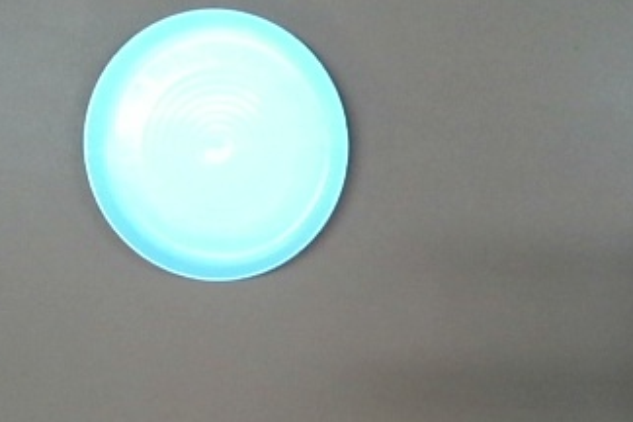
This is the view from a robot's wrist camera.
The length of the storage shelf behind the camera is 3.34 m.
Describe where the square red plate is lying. The plate is actually round and light blue, and it lies on a grey surface toward the upper left.
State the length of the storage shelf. 3.34 m
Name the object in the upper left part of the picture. a light-blue plate
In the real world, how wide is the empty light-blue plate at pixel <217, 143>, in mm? 188 millimetres
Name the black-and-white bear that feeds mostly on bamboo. the giant panda
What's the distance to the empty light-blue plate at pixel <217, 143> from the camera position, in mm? 543 millimetres
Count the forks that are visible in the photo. There are no forks visible in the photo.
